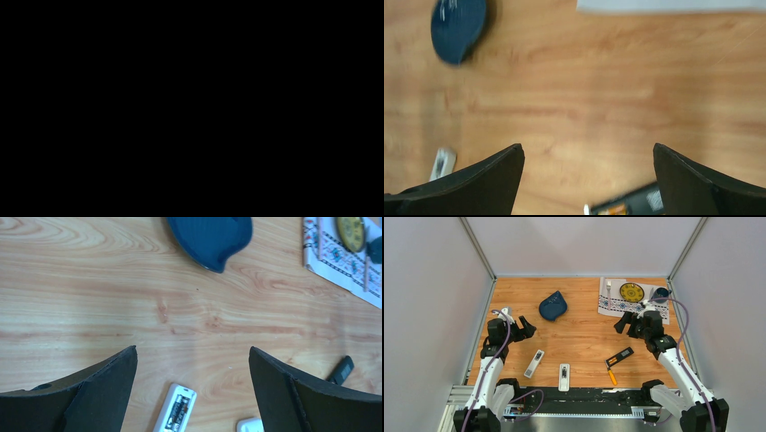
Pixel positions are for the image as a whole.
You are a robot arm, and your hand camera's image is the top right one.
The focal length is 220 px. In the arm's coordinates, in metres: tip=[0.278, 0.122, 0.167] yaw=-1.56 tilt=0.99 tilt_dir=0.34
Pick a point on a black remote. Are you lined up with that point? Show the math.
Black remote: at (630, 207)
Going straight down, the gripper lands at: (636, 139)
Error right in the image ≈ -0.006 m
Error up in the image ≈ -0.087 m
Image right, in the arm's axes = (cos(yaw), sin(yaw)) = (cos(-1.56), sin(-1.56)) = (0.011, -1.000)
Image up, in the arm's axes = (-sin(yaw), cos(yaw)) = (1.000, 0.011)
Move = error right · image right + error up · image up = -0.006 · (0.011, -1.000) + (-0.087) · (1.000, 0.011) = (-0.087, 0.005) m
Goal = tip + move = (0.278, 0.122) + (-0.087, 0.005) = (0.191, 0.127) m
Length of the move = √((-0.087)² + 0.005²) = 0.087 m
Lined up (within 0.02 m)? 0.087 ≥ 0.02, so no
